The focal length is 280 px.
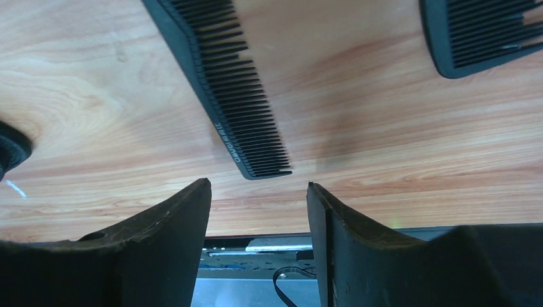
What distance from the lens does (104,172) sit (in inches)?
7.07

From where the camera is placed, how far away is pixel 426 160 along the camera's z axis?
0.141 meters

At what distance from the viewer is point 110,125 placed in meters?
0.139

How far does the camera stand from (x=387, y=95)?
0.359 ft

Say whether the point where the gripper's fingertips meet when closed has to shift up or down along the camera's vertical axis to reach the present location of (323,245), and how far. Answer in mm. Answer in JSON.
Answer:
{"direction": "down", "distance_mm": 17}

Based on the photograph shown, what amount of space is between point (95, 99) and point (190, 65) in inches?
2.16

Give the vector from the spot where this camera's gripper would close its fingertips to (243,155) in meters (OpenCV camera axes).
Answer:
(-0.008, -0.016, -0.001)

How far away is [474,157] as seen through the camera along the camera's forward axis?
135 millimetres

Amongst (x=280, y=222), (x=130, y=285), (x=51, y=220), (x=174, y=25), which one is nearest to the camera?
(x=130, y=285)

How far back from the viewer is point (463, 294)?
0.035m

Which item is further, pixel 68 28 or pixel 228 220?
pixel 228 220

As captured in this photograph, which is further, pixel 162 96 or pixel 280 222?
pixel 280 222

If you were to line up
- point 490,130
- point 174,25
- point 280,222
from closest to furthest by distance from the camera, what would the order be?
point 174,25 → point 490,130 → point 280,222

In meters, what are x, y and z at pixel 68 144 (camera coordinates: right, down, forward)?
(-0.116, -0.004, 0.157)

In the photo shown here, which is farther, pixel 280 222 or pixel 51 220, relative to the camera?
pixel 51 220

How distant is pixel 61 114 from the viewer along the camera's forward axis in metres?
0.136

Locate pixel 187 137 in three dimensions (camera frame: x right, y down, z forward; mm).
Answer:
(-42, -7, 142)

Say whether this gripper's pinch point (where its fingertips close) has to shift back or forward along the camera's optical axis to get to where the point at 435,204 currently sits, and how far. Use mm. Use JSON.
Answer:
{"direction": "forward", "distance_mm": 28}

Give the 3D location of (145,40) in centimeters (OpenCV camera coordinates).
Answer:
(-4.4, -4.0, 9.9)

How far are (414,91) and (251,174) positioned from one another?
0.096 m

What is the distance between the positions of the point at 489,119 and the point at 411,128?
0.100 ft

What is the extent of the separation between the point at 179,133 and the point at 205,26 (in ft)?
0.208

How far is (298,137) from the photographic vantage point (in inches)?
5.31

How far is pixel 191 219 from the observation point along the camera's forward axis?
0.372ft

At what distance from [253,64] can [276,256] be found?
0.242m

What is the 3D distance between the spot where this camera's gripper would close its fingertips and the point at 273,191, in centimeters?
3.4

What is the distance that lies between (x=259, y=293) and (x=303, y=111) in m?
0.365
